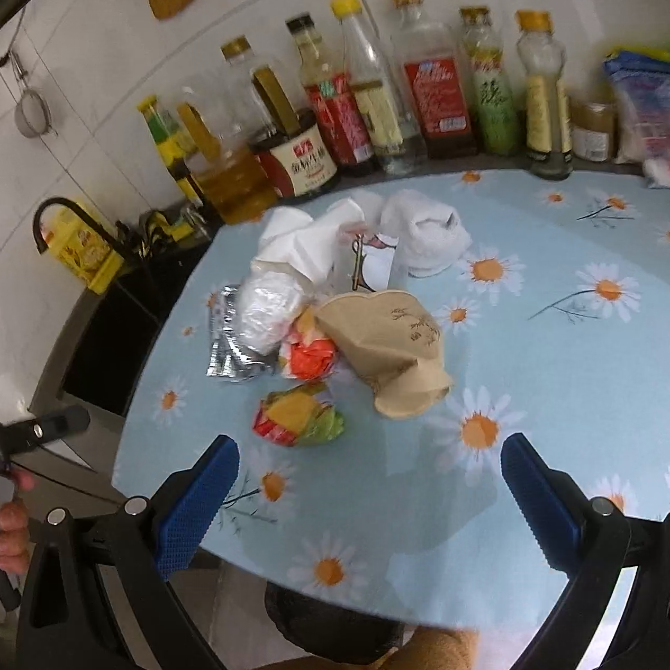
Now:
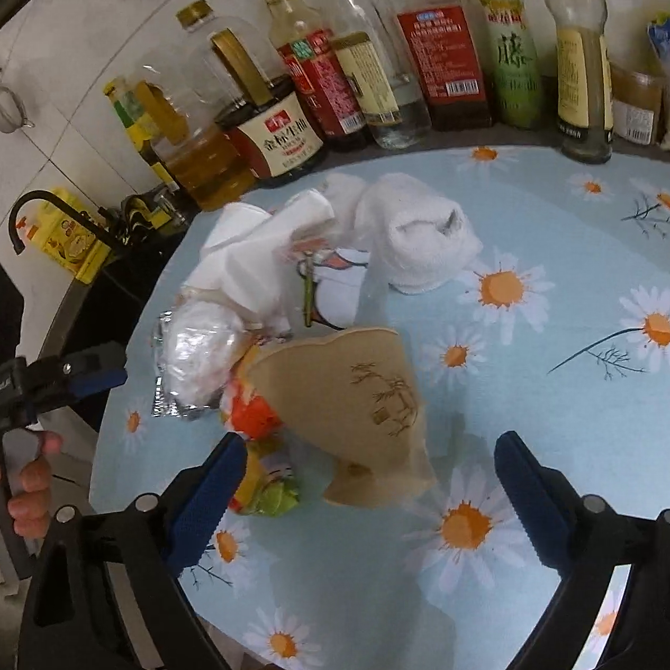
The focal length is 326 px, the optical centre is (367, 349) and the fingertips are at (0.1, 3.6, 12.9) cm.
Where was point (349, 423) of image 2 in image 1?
[395, 341]
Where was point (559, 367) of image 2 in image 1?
[534, 317]
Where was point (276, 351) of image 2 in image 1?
[337, 298]
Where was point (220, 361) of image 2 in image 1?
[286, 314]
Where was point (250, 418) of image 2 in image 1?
[308, 358]
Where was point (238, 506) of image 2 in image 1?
[291, 437]
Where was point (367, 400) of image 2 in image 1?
[405, 327]
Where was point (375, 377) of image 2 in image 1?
[408, 315]
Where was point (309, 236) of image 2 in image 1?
[354, 227]
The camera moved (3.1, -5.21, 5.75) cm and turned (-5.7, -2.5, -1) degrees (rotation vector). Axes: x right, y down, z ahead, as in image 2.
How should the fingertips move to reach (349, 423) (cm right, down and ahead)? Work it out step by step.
In image 1: (395, 341)
Lens distortion: small
With the camera's turn undone = (395, 341) rotated by (5.7, 2.5, 1) degrees = (410, 309)
Parallax in y = 309 − 423 = -114 px
Pixels from centre = 309 − 349 = -40 px
Depth = (focal length × move down − pixels from centre × move ahead) / parallax = (326 × (-5.21) − (-40) × 5.75) / (-114) = (-1698.46 − (-230)) / (-114) = -1468.46 / (-114) = 12.9 cm
Right of the camera = (x − centre x) × depth / focal length = (349 − 367) × 12.9 / 326 = -0.7 cm
Down from the camera = (y − centre y) × depth / focal length = (423 − 349) × 12.9 / 326 = 2.9 cm
Offset = (right, down, depth) − fingertips = (-0.7, 2.9, 12.9) − (0.1, 3.6, 12.9) = (-0.8, -0.7, 0.0) cm
Between the fingers? yes
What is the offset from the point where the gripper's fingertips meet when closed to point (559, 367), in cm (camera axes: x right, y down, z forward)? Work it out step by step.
In image 1: (534, 317)
Lens distortion: too large to triangulate
Depth ≈ 15.1 cm
Right of the camera ≈ 10.2 cm
Down from the camera ≈ 0.9 cm
Offset = (right, down, depth) − fingertips = (10.2, 0.9, 15.1) − (0.1, 3.6, 12.9) = (10.1, -2.7, 2.2) cm
Between the fingers? no
